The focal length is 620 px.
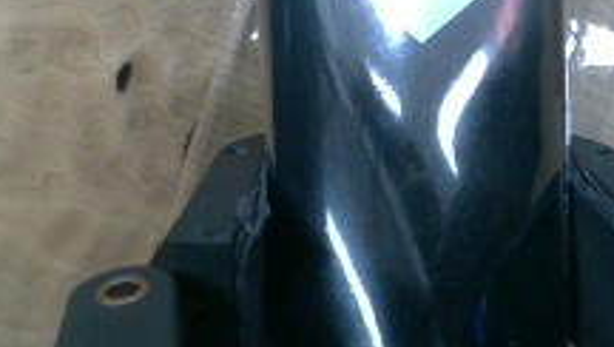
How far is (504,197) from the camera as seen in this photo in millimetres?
75

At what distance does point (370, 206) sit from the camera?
0.075 meters

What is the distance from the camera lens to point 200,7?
14.8 cm

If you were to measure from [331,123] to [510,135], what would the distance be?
0.022 m

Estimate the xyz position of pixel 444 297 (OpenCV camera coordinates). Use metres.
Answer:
(0.017, 0.015, 0.075)

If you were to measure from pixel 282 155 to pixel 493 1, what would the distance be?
3.3cm

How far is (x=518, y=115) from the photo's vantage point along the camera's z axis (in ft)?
0.244

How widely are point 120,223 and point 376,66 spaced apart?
9.3cm

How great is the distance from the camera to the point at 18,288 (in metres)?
0.125

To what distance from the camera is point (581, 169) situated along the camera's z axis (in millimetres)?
86

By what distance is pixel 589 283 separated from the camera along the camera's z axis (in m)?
0.080

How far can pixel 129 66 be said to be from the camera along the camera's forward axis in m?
0.133

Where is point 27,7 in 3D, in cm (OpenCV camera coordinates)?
(-4.7, -2.8, 10.6)

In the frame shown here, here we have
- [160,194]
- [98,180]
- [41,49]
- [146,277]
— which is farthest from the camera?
[160,194]

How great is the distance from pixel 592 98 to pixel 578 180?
5.3cm

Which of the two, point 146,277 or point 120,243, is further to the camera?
point 120,243

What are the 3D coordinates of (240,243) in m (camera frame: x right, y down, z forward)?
(-0.008, 0.008, 0.073)

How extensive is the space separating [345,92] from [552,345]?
0.043 m

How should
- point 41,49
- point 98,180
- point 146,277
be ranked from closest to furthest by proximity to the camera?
point 146,277 → point 41,49 → point 98,180

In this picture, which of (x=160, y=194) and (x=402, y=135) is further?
(x=160, y=194)

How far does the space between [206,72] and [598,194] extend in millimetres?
105

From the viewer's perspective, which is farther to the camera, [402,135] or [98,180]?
[98,180]

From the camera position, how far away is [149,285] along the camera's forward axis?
6.9cm
